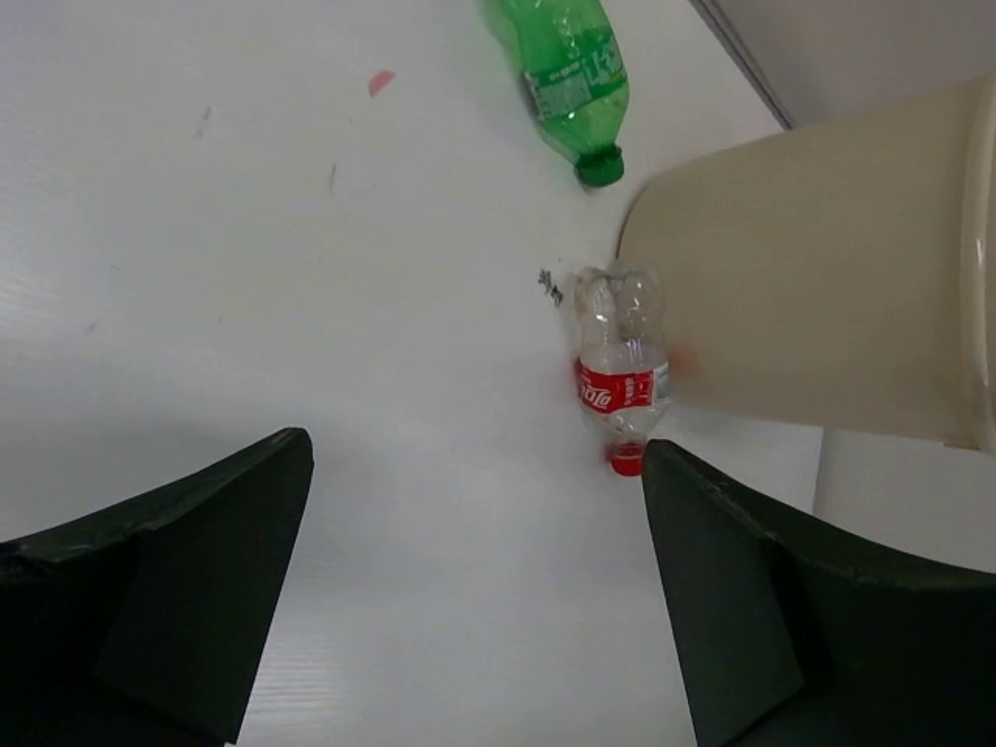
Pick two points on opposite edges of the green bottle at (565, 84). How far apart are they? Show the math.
Real size ≈ 6.1 cm
Opposite edges: (531, 100), (621, 58)
Size in the image = √((621 − 531)² + (100 − 58)²) = 99 px
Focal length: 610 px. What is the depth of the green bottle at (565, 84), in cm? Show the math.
Depth = focal length × real size / size in the image = 610 × 6.1 / 99 = 37.6 cm
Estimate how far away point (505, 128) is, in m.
0.392
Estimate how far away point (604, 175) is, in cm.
42.8
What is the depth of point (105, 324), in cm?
24.5
